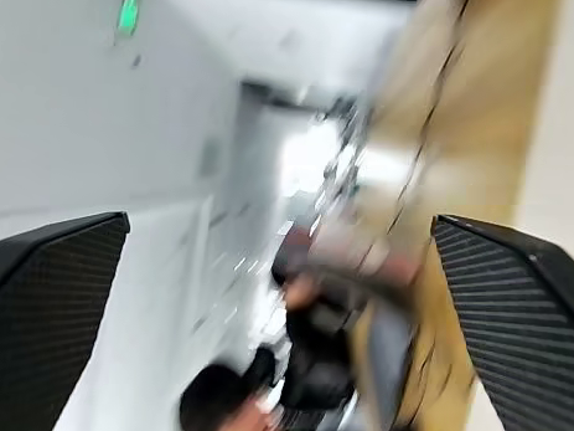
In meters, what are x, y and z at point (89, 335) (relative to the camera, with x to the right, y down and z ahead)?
(-0.042, 0.026, 0.081)

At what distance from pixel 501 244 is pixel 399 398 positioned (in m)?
0.605

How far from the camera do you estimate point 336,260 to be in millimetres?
601

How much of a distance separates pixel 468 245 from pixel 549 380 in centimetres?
3.1

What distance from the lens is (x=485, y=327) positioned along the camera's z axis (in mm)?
78

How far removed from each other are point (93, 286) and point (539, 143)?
0.371m

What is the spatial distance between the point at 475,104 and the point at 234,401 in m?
0.805

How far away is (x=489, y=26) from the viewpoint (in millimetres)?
504

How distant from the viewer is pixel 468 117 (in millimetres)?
518

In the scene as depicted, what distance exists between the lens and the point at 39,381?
0.214 feet

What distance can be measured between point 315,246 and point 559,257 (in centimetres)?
54.3

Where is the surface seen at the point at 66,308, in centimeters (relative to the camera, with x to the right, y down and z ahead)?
(-4.2, 1.8, 7.2)

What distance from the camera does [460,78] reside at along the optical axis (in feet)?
1.873

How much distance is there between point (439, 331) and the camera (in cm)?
48.2

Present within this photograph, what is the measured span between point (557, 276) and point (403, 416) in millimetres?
586

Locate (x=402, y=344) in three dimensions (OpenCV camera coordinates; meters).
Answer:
(0.189, 0.211, 0.619)

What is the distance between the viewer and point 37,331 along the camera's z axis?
6.5 centimetres

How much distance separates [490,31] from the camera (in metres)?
0.496
